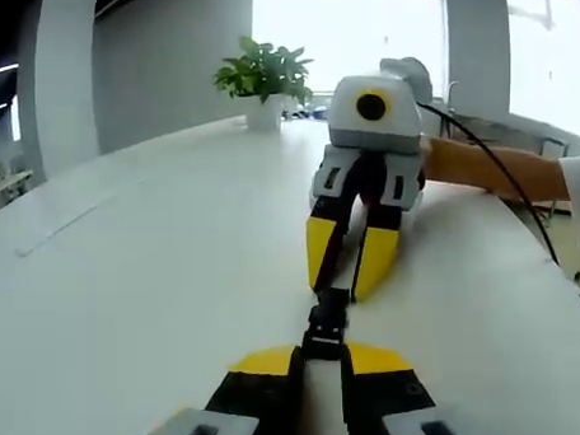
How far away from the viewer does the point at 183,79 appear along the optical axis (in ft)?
7.940

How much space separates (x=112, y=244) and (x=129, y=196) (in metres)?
0.160

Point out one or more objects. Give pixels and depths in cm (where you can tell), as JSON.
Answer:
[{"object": "black buckle", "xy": [327, 324], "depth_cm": 13.1}, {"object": "white worktop", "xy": [84, 321]}, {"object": "potted plant", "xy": [265, 79], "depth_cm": 87.6}]

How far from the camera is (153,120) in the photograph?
2707 millimetres

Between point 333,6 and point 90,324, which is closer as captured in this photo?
point 90,324

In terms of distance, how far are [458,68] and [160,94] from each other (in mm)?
3009

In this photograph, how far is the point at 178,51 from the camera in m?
2.294

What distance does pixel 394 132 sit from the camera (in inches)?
6.71

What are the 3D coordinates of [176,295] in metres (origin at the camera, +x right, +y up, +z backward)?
(-0.080, -0.054, -0.171)

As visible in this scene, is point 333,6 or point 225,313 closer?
point 225,313

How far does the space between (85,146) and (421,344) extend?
337.0 centimetres

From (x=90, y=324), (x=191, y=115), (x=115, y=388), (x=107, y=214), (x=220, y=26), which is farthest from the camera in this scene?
(x=191, y=115)

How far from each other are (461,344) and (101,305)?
23.6cm

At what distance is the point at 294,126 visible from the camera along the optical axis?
3.192 feet

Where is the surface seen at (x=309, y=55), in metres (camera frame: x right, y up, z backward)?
(0.154, 1.489, -2.155)

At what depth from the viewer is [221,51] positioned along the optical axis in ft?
7.272

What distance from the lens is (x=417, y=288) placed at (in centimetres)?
15.9

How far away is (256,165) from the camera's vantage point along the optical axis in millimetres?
458
